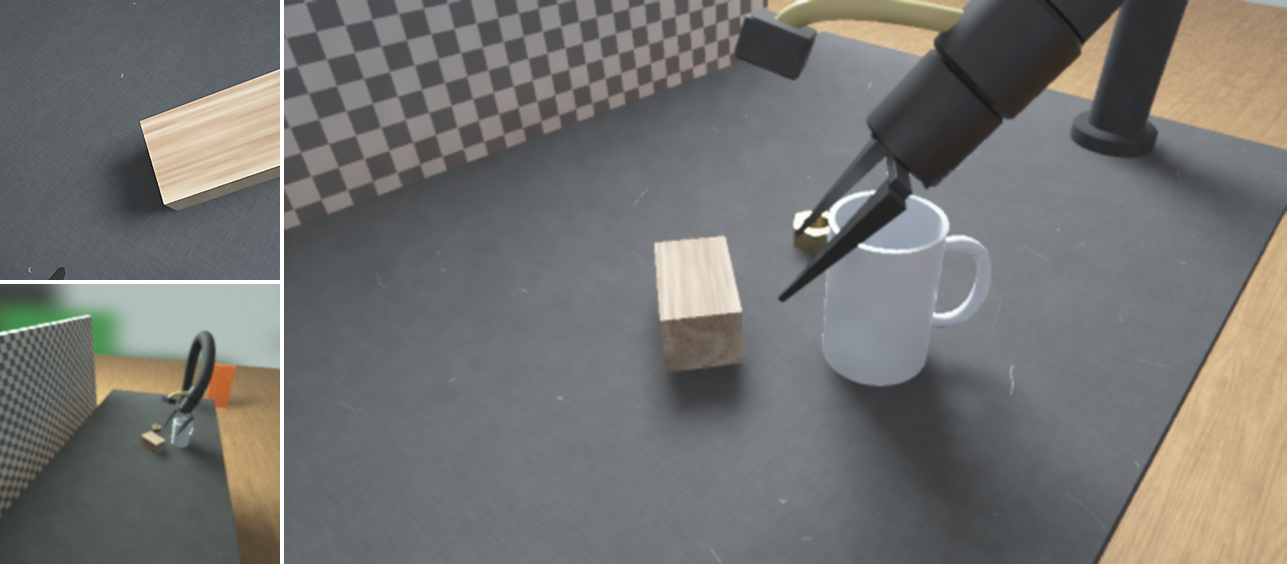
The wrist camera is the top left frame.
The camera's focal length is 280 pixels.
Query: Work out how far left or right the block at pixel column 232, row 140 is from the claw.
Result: 2.8 cm to the right, roughly.
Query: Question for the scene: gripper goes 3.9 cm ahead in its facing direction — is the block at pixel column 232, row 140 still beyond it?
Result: yes
